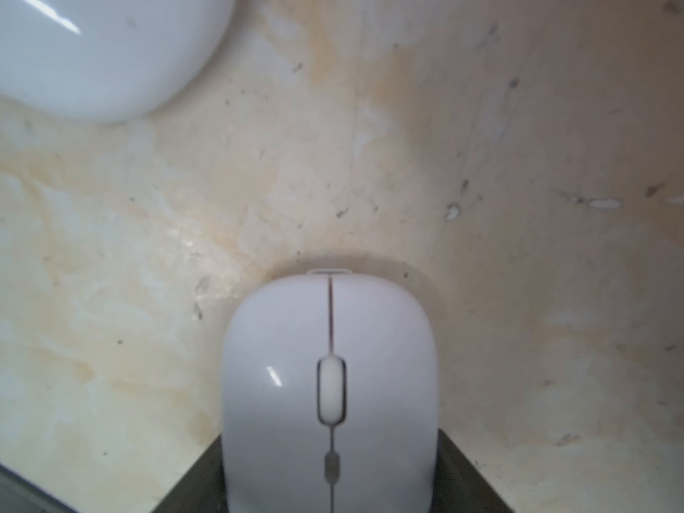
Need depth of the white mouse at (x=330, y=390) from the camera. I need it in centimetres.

6.6

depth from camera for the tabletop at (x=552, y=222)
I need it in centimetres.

8.1

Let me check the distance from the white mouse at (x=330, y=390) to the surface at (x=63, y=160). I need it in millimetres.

82

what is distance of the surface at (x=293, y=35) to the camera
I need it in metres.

0.066

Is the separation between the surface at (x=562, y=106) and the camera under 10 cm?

yes

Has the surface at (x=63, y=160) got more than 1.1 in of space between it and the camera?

yes

